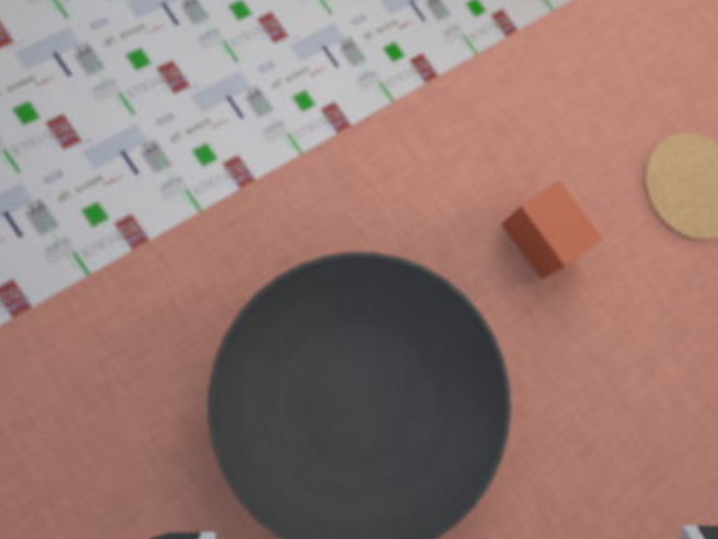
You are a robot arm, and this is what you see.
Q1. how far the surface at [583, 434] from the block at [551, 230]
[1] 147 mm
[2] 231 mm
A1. 1

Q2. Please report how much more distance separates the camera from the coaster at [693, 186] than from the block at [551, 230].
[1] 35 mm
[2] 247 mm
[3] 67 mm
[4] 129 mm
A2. 3

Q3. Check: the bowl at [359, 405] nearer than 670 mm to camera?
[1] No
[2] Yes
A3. 2

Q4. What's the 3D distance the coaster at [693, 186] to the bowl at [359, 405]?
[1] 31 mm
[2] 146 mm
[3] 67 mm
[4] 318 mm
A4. 4

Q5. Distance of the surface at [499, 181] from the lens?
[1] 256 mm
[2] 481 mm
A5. 2

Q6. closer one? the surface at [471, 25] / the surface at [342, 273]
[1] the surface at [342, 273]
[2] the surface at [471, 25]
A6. 1

